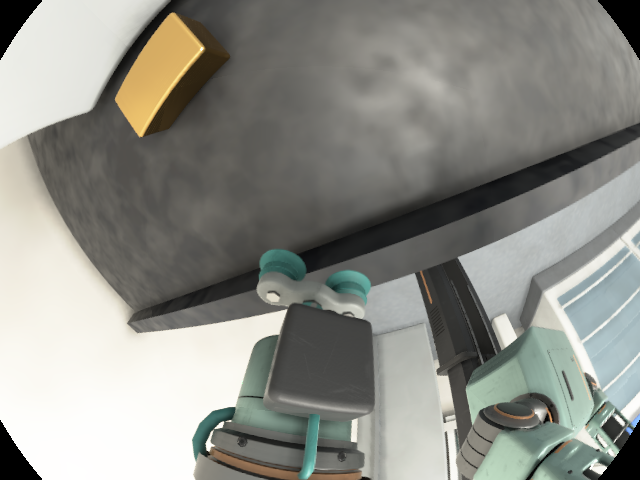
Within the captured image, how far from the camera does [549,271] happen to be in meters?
1.245

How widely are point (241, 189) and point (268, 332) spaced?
33.93 inches

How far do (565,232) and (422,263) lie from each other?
2241mm

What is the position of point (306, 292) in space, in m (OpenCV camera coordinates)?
(-0.008, 0.030, 0.126)

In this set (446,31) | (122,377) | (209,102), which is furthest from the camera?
(122,377)

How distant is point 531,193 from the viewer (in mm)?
130

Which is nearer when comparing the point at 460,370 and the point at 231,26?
the point at 231,26

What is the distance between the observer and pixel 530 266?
1.305m

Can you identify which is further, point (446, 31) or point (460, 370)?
point (460, 370)

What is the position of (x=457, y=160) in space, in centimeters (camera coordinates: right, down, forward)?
(12.5, -7.2, 16.5)

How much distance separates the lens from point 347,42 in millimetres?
123

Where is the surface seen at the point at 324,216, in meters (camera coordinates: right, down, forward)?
(0.004, -0.023, 0.214)

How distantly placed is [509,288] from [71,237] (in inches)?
104.91

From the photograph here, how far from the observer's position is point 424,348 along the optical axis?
1.550 m

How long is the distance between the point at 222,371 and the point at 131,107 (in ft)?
2.524

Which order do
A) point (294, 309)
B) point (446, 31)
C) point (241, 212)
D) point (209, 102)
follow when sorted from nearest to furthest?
point (294, 309), point (446, 31), point (209, 102), point (241, 212)

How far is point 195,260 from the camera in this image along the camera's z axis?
27.0 cm

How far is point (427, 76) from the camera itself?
0.129 meters

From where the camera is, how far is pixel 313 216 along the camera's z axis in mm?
215

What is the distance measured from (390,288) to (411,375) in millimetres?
755

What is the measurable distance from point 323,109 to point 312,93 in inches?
0.65

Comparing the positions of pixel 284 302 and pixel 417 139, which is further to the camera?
pixel 417 139

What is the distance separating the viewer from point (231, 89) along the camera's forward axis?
15.0 centimetres
